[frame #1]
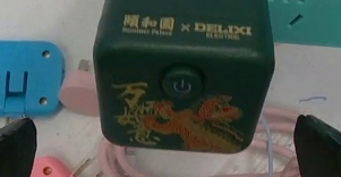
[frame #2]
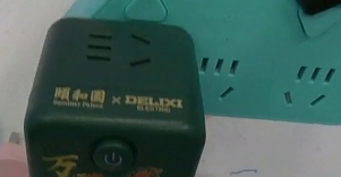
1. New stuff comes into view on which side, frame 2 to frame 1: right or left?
Left.
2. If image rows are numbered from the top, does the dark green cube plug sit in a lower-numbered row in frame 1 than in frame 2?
Yes.
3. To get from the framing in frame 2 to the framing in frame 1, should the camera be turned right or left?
Left.
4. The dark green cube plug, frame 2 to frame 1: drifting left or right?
Right.
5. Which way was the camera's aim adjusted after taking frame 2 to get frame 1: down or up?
Down.
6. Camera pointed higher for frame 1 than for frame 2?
No.
